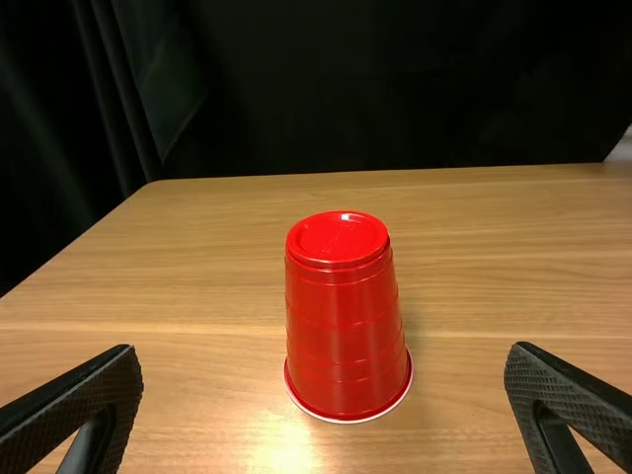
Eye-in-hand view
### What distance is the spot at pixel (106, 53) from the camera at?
About 67.0 centimeters

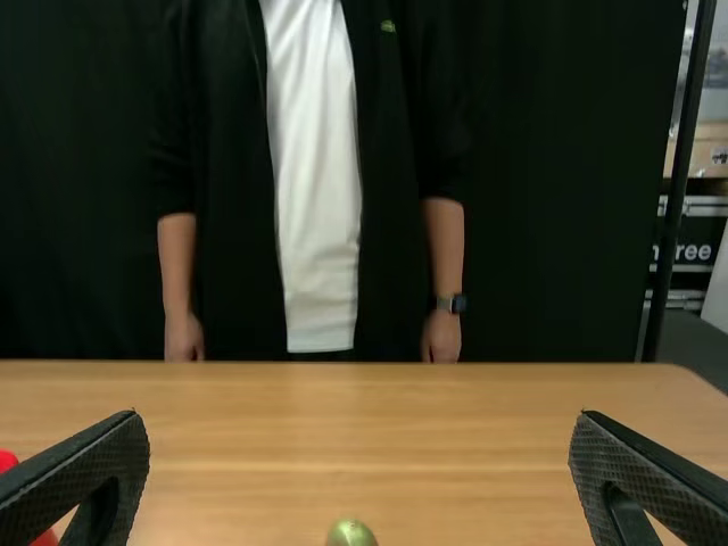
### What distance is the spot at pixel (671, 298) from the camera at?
About 217.0 centimeters

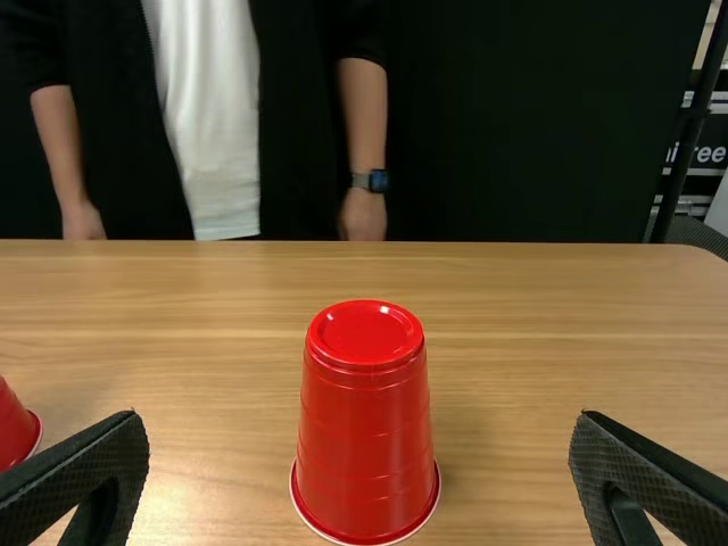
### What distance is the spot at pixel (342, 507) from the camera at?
About 23.9 centimeters

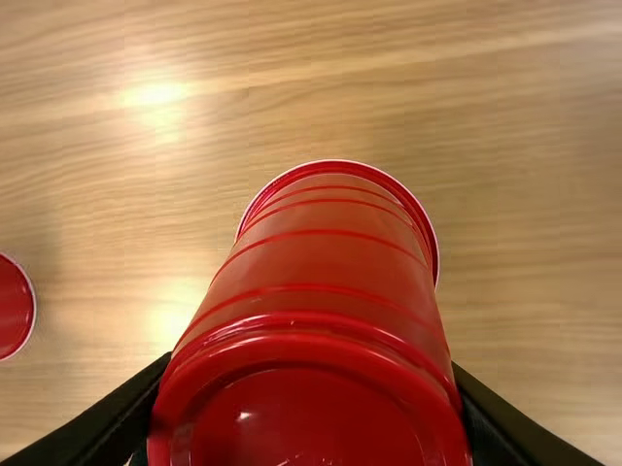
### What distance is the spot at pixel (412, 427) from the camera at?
About 7.0 centimeters

